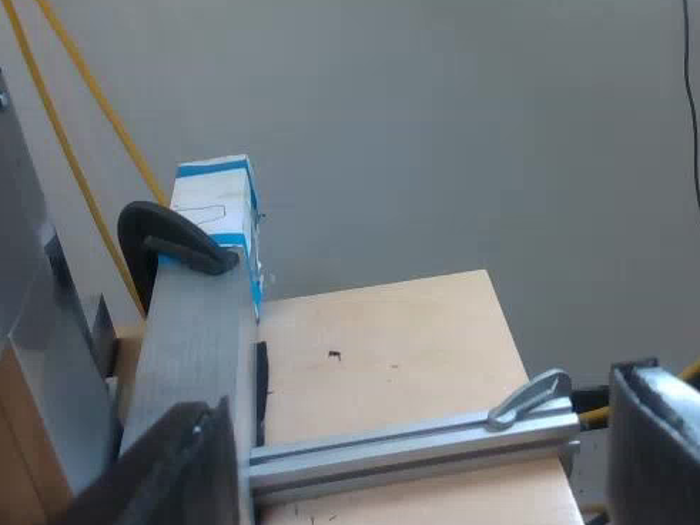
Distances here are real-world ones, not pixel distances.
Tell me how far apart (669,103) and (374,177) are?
1.560 feet

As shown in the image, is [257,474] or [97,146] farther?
[97,146]

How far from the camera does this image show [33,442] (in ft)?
1.611

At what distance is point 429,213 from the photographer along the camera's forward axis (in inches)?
55.51

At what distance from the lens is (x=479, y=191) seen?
1.397m

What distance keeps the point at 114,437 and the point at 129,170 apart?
30.84 inches

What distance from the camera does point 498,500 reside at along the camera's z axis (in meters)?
0.613

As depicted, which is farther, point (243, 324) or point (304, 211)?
point (304, 211)

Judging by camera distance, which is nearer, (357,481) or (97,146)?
(357,481)

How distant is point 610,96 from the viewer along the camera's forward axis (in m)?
1.326

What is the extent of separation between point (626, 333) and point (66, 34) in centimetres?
105.4

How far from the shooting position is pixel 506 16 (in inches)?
49.32

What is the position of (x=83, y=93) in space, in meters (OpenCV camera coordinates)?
(-0.379, -0.241, 1.271)

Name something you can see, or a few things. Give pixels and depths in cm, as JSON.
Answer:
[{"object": "black clamp", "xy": [166, 236], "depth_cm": 80.9}, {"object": "wooden table", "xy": [401, 350], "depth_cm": 77.1}, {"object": "blue-white carton", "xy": [215, 214], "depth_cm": 88.3}, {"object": "aluminium rail", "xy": [415, 442], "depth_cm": 62.5}]

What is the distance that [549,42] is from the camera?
127.7 centimetres

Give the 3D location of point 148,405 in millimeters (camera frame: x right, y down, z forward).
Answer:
(-141, 101, 625)

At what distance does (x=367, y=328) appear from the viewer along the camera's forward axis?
0.805 meters

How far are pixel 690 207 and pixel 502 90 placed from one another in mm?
400
